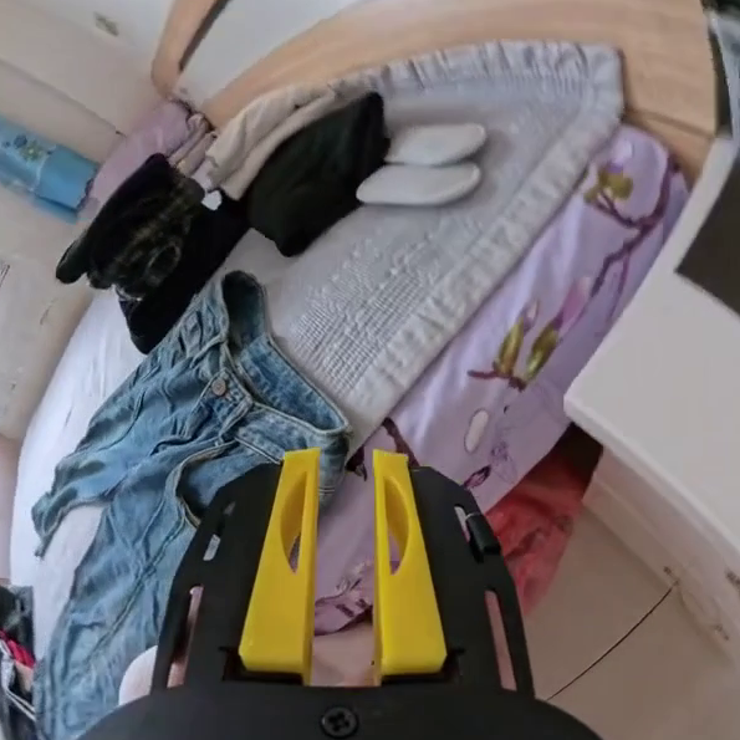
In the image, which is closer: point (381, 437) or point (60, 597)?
point (381, 437)

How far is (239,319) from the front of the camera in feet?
1.55

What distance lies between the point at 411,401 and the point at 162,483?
332 mm

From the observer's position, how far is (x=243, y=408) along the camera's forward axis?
1.179 feet

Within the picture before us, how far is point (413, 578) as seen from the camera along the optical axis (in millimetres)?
66

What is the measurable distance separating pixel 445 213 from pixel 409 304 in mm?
118

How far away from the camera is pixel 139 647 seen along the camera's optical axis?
0.30 m

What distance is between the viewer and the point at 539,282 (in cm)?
27.6

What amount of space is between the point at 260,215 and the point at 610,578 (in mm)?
895

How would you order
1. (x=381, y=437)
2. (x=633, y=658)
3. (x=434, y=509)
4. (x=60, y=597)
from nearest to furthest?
1. (x=434, y=509)
2. (x=381, y=437)
3. (x=633, y=658)
4. (x=60, y=597)

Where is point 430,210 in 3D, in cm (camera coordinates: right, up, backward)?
(6.7, 17.7, -37.2)

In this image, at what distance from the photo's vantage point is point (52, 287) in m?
1.61

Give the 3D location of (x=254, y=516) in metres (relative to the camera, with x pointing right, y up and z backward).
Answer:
(-0.030, -0.037, -0.080)

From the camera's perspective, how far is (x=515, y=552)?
20.43 inches

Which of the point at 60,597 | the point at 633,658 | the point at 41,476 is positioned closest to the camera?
the point at 633,658

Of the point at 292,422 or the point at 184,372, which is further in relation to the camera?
the point at 184,372

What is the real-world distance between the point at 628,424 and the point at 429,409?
0.15 m

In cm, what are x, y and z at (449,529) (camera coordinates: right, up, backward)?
(2.1, -3.9, -8.1)

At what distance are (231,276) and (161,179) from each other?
0.23 m

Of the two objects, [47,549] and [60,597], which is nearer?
[60,597]

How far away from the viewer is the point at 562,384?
0.33m

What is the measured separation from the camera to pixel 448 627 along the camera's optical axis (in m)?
0.06

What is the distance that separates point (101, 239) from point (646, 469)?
73.5 centimetres
